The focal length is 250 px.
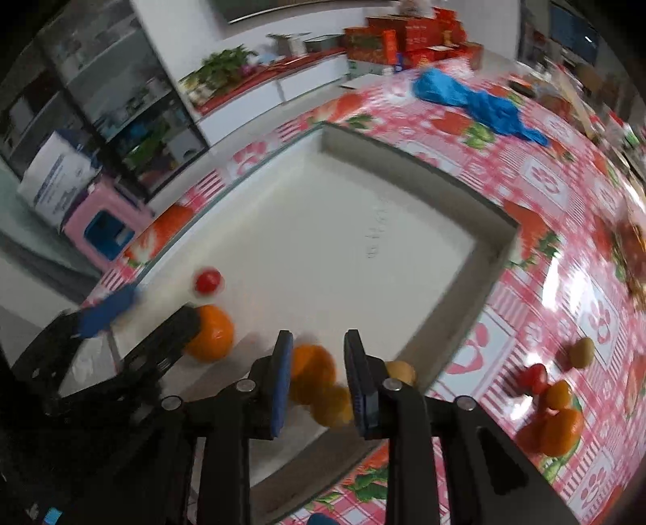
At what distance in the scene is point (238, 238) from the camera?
0.700 feet

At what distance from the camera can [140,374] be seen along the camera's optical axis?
79mm

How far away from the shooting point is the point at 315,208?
21.1cm

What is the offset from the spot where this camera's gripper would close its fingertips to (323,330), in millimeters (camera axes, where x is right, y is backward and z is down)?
(4, -35, 0)

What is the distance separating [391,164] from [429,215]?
0.057 m

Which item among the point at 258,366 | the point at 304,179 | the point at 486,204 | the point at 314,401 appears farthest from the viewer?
the point at 304,179

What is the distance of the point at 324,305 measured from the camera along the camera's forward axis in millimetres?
172

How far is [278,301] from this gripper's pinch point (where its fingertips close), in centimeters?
6.1

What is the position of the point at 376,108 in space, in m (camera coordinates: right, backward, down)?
(0.080, -0.269, -0.223)

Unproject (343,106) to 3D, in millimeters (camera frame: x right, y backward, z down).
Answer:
(33, -249, -205)

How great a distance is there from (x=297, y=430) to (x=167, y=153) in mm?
1480

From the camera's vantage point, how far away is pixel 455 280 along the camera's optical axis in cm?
16.1

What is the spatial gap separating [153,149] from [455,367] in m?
1.519

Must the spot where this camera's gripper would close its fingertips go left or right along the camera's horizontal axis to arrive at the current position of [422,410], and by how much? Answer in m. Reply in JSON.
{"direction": "right", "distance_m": 0.031}

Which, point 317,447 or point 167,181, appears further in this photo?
point 167,181

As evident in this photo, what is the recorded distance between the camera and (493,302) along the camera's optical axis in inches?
5.95

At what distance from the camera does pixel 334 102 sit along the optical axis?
239 mm

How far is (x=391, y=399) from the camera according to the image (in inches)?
2.80

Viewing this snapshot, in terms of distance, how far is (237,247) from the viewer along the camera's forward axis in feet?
0.686

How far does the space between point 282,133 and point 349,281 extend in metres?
0.175

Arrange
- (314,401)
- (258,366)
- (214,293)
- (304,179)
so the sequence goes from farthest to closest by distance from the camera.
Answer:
1. (304,179)
2. (214,293)
3. (314,401)
4. (258,366)

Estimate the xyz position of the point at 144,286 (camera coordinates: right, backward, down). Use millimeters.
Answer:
(-154, -185, 9)

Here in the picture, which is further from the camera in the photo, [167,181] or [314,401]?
[167,181]

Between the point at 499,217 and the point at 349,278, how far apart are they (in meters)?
0.127

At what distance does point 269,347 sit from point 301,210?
11.9cm

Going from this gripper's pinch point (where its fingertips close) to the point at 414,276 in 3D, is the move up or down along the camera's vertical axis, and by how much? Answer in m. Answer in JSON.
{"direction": "up", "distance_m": 0.037}

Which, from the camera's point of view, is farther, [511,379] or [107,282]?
[107,282]
